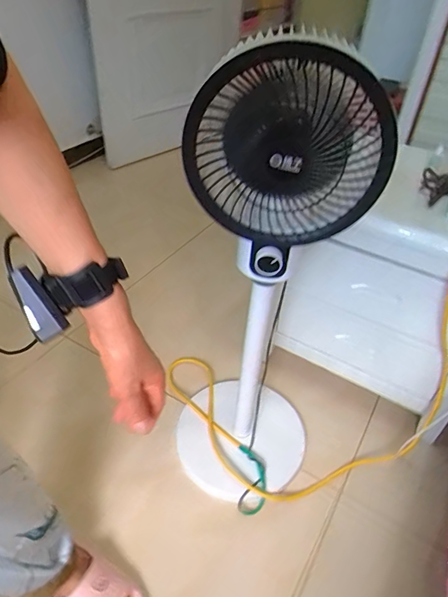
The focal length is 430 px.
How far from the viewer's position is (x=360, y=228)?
0.745 meters

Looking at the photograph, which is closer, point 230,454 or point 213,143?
point 213,143

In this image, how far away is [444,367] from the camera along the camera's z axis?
819mm

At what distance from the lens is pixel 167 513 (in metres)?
0.831

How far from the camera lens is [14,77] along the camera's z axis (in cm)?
31.8

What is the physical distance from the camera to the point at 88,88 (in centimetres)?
171.6

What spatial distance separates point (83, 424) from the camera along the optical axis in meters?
0.974

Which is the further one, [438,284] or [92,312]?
[438,284]

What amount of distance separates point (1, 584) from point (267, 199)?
64.5 cm

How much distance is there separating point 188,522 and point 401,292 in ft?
1.932

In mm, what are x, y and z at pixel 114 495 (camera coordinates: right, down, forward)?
(-219, 395, 862)

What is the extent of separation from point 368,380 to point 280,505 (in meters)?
0.322

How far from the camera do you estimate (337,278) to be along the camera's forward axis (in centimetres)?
84.0

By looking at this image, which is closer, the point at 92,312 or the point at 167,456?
the point at 92,312

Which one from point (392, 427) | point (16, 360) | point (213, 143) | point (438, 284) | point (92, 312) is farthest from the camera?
point (16, 360)

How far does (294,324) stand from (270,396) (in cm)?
17.1

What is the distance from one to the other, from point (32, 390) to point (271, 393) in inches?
22.46

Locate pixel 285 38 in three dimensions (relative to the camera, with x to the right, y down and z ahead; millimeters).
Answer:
(62, -263, 434)

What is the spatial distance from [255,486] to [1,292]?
0.908 meters

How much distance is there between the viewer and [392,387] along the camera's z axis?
91.8cm

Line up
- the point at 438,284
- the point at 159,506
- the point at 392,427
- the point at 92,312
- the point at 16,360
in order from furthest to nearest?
the point at 16,360 → the point at 392,427 → the point at 159,506 → the point at 438,284 → the point at 92,312

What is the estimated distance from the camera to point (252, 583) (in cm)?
76.0

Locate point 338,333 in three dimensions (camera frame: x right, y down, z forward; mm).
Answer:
(244, 74, 918)
